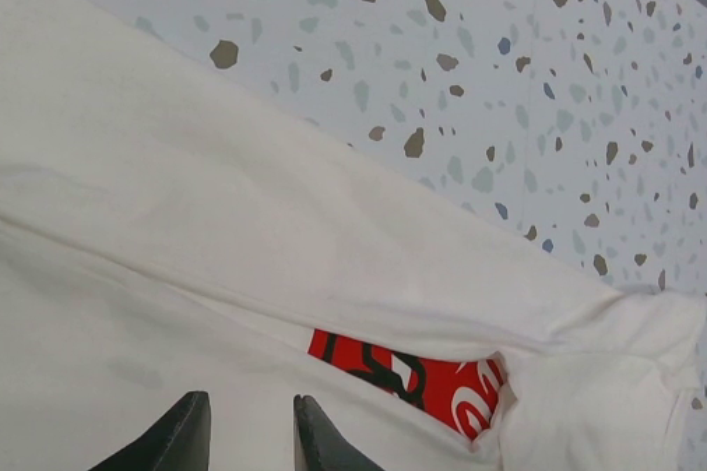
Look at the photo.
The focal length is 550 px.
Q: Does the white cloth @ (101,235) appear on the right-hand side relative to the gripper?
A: No.
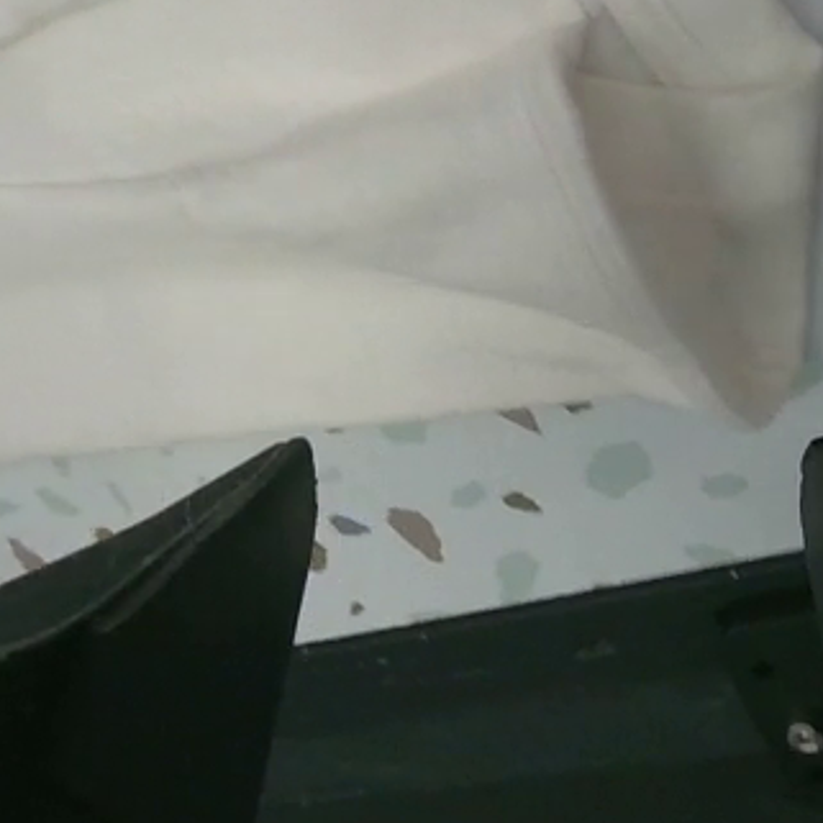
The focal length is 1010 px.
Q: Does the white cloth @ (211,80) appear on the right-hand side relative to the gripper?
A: No.
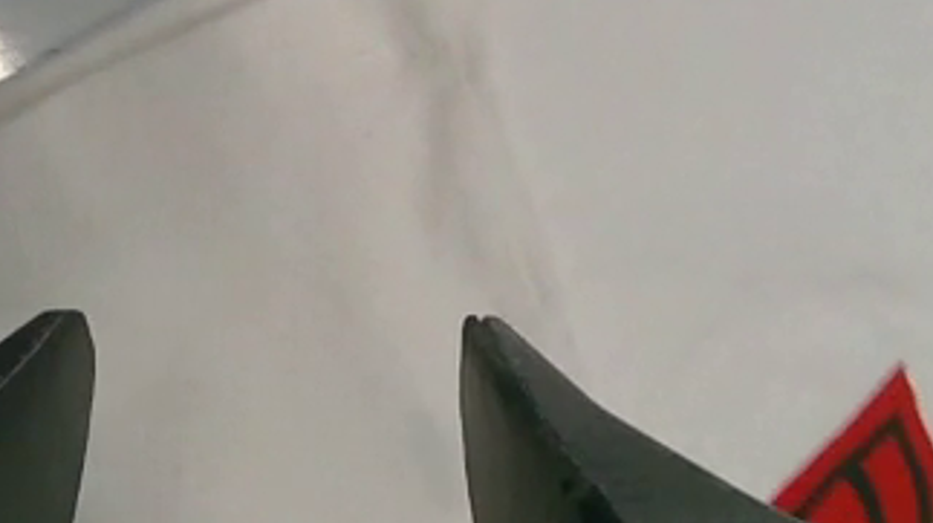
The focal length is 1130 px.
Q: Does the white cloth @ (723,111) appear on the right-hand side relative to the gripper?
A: Yes.
